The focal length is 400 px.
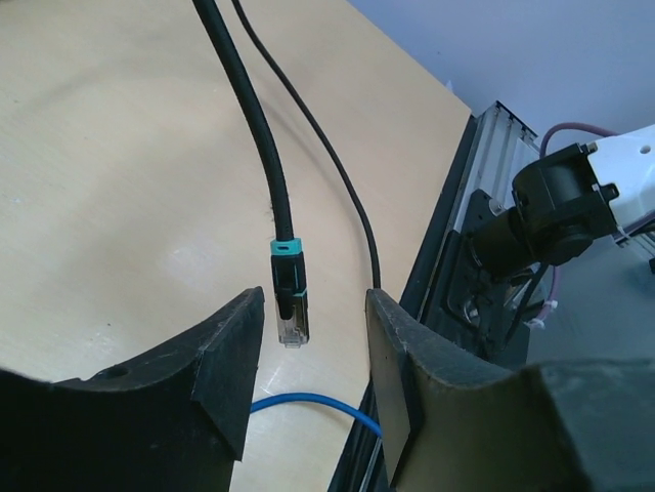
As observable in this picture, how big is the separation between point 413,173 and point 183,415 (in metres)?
0.432

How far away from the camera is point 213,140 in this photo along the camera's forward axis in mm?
348

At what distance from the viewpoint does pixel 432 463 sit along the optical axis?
6.5cm

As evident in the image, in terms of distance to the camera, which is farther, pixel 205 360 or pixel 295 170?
pixel 295 170

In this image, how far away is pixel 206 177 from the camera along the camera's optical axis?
328 mm

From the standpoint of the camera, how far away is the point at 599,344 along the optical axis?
1.627 ft

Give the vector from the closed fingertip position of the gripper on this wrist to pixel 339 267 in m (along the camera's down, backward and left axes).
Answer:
(-0.003, -0.204, -0.014)

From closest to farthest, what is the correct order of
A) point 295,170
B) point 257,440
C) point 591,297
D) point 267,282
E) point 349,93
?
point 257,440 < point 267,282 < point 295,170 < point 349,93 < point 591,297

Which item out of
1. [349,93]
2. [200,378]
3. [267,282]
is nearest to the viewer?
[200,378]

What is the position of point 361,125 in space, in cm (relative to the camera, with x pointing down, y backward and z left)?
(-14.5, -45.9, -3.6)

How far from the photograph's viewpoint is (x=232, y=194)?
33.3 cm

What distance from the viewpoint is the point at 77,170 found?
27.9cm

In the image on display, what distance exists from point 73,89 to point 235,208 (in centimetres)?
15.2

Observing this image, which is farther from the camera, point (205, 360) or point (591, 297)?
point (591, 297)

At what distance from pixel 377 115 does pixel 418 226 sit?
15.2 cm

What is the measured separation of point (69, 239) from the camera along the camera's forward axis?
0.257 metres

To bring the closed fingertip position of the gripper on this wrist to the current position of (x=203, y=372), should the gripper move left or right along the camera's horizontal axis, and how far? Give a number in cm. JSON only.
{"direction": "left", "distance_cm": 2.0}

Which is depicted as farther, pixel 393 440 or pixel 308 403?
pixel 308 403

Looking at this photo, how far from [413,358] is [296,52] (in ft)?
1.512

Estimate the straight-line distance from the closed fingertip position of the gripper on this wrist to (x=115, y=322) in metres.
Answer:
0.165

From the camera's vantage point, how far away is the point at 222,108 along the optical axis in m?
0.370

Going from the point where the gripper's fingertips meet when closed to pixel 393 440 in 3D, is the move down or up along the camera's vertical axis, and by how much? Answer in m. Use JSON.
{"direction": "down", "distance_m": 0.027}

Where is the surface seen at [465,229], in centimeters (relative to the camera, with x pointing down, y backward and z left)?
(-2.6, -45.5, -15.3)

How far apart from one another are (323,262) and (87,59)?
0.254 metres

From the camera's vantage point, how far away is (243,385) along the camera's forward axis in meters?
0.118

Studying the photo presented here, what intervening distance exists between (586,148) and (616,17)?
31.0 cm

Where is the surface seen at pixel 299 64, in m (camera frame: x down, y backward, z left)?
(-0.213, -0.454, 0.035)
